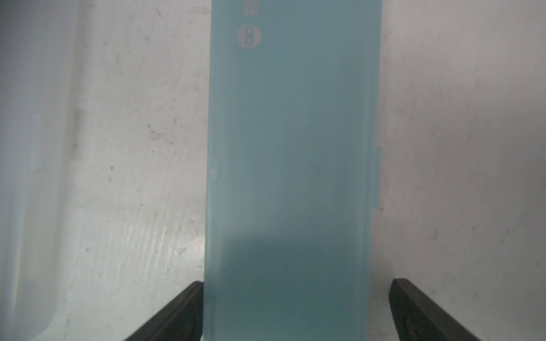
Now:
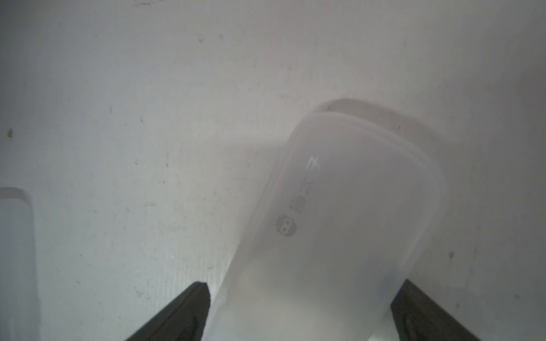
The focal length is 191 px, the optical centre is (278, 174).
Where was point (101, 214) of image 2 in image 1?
[119, 20]
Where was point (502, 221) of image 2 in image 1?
out of view
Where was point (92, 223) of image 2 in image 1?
[98, 31]
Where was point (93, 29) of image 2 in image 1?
out of view
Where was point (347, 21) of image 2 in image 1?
out of view
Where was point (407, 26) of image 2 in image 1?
out of view
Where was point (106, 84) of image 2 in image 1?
out of view
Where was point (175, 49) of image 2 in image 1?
out of view
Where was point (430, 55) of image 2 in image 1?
out of view
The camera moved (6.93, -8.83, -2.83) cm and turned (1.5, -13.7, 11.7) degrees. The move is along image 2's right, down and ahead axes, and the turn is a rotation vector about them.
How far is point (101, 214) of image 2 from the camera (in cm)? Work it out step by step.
Same point in image 1: (119, 20)
Lens distortion: small, but non-square pixels can throw off triangulation
Estimated depth: about 15.3 cm
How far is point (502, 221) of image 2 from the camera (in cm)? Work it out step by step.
Same point in image 1: out of view, so can't triangulate
Estimated depth: about 8.2 cm
